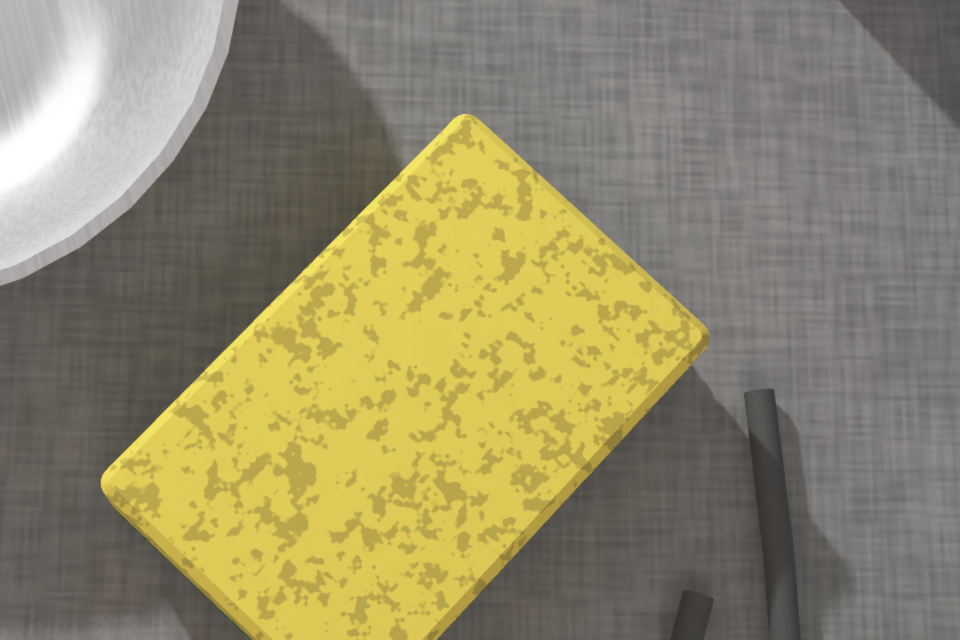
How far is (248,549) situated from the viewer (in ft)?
1.408

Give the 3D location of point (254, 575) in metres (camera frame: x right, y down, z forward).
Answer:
(-0.044, 0.050, 0.428)

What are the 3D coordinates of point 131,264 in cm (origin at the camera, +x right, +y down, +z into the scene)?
(-7.4, -1.2, 47.0)

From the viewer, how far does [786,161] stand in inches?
19.13

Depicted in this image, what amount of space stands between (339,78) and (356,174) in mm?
22

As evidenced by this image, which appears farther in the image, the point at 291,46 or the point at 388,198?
the point at 291,46

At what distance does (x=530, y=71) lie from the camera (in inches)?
19.13

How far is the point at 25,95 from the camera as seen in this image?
0.472 m

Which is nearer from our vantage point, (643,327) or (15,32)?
(643,327)

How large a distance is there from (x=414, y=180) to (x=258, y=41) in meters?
0.059

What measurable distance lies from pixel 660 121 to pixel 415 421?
9.6cm

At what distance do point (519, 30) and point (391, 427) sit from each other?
103 millimetres

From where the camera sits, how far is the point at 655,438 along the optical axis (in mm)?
471

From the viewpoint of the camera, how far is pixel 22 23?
47.5 centimetres

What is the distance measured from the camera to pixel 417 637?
0.428 metres

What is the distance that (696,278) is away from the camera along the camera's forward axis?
479 mm

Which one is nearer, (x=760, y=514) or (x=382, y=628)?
(x=382, y=628)

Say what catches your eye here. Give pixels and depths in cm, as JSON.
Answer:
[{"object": "sponge", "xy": [407, 405], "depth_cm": 43.7}]
